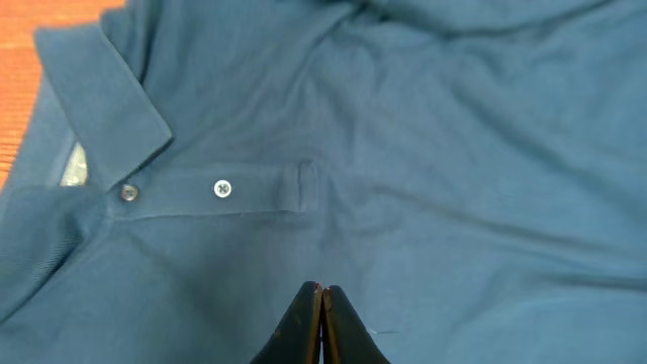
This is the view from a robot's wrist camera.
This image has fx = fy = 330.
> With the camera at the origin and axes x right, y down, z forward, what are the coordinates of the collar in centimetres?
(-15.6, -6.5, 23.2)
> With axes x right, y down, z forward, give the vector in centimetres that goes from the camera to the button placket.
(-7.2, 0.5, 23.5)
